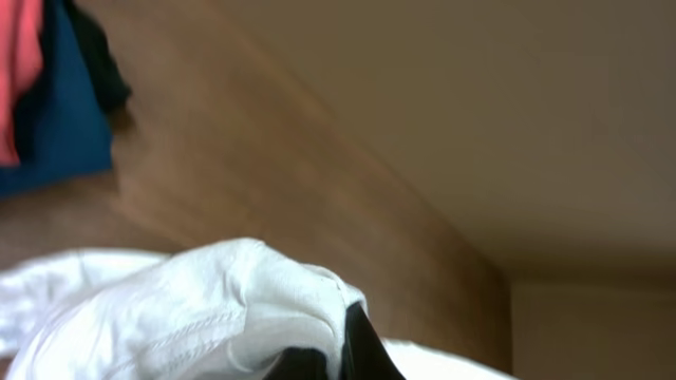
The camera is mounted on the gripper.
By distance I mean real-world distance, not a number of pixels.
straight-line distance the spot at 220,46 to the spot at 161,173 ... 25 cm
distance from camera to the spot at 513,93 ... 55 cm
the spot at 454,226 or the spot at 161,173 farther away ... the spot at 454,226
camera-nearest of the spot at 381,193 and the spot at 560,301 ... the spot at 381,193
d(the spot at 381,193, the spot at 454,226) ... 29 cm
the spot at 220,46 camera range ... 56 cm
